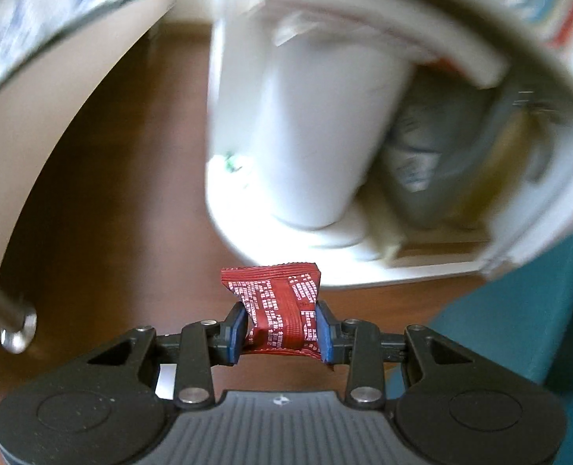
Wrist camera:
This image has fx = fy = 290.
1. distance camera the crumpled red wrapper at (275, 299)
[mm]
131
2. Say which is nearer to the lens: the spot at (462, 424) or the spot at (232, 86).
spot at (462, 424)
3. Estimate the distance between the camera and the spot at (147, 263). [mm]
400
